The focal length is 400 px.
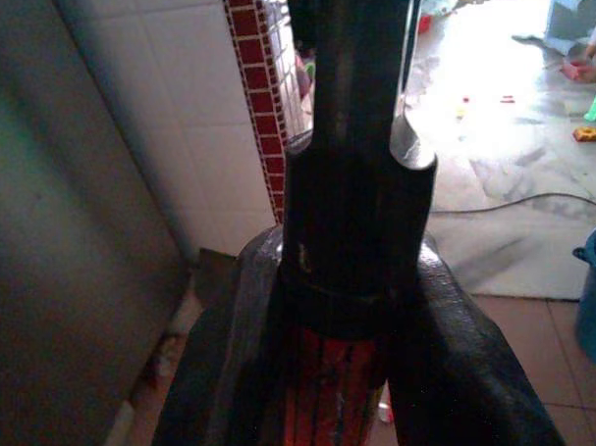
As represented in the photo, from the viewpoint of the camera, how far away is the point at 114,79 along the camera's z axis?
0.833 meters

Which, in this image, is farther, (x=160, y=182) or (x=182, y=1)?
(x=160, y=182)

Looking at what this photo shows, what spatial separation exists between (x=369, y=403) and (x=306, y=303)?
31mm

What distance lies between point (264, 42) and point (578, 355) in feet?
2.956

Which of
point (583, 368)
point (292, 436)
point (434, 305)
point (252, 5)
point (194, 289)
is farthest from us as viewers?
point (194, 289)

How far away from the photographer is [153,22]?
0.727 m

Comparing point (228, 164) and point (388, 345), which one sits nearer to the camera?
point (388, 345)

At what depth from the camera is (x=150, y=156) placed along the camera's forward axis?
3.098 feet

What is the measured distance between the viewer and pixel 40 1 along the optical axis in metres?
0.666

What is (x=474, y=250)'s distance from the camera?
3.580 feet

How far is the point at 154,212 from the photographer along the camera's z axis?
3.109ft

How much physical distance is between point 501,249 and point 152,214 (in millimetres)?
905

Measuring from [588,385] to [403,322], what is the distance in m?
0.975

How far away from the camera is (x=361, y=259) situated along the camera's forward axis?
0.062 metres

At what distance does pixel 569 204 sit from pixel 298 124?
85.8cm

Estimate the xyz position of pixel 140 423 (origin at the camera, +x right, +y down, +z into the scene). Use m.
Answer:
(-0.338, 0.434, 0.873)

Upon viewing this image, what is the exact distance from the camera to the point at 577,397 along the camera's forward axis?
0.788 m

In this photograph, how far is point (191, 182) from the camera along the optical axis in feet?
3.176

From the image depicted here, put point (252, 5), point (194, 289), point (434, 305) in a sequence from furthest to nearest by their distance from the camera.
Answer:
point (194, 289)
point (252, 5)
point (434, 305)

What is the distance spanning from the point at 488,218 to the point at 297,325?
4.091ft

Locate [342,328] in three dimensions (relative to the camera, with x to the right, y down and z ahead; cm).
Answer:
(0.8, 1.8, 6.9)

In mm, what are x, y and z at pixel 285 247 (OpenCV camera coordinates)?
(-2, 4, 70)

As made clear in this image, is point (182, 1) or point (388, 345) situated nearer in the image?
point (388, 345)
